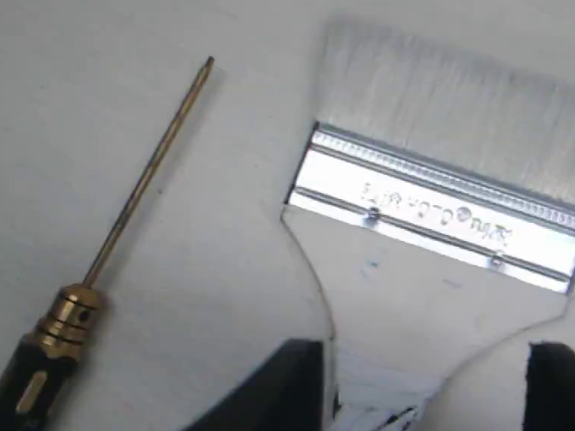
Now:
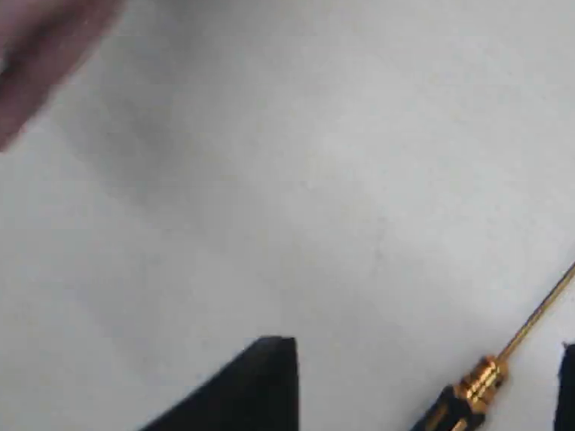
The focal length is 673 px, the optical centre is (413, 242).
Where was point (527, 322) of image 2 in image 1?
[114, 235]
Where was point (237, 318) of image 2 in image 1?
out of view
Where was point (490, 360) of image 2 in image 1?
[69, 292]
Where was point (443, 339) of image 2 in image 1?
[15, 284]
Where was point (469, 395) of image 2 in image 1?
[47, 339]
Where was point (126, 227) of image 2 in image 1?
out of view
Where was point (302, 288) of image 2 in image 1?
out of view
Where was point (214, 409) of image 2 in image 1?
on the gripper
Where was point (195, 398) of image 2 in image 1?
on the gripper
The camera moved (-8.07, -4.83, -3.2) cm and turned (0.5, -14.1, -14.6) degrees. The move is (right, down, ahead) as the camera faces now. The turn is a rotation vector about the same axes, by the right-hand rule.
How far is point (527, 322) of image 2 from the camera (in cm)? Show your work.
In image 1: (114, 235)
Lens distortion: small
With the camera's turn undone = (114, 235) rotated by (-0.5, 14.1, 14.6) degrees = (304, 191)
Parallax in x = 304 - 527 = -223 px
Pixels from centre = 304 - 413 = -109 px
Depth = (focal length * move right - pixels from centre * move ahead) / parallax = (673 * (-8.07) - (-109) * (-3.2)) / (-223) = (-5431.11 - 348.8) / (-223) = -5779.91 / (-223) = 25.9 cm
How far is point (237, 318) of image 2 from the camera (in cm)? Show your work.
In image 1: out of view, so can't triangulate
Estimated depth: about 28.4 cm
